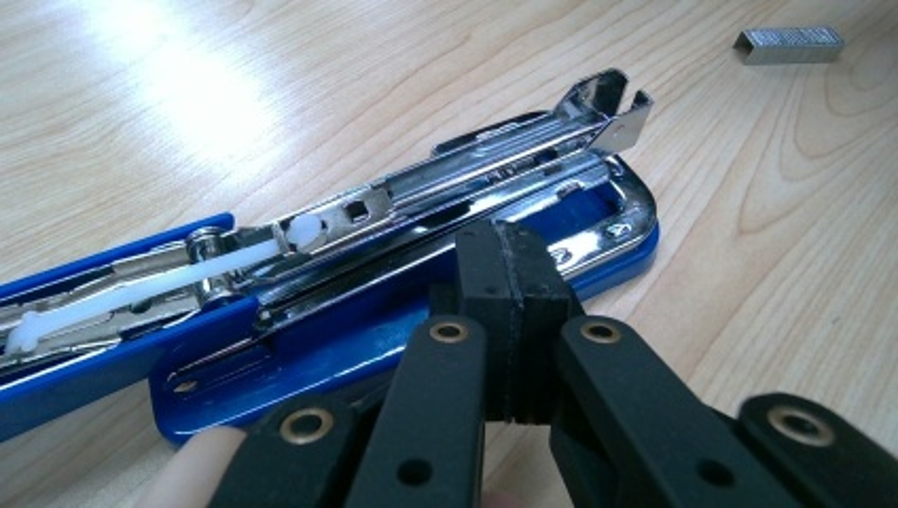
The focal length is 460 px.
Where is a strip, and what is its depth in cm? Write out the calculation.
Position in the image: (788, 45)
Edge pixels: (788, 29), (789, 63)
Apparent size = sqrt((789 - 788)**2 + (63 - 29)**2) = 34 px
Actual size ~ 1.3 cm
Distance = focal length * actual size / apparent size = 460 * 1.3 / 34 = 17.6 cm
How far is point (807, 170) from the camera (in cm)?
15.1
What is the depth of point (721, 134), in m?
0.16
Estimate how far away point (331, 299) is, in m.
0.10
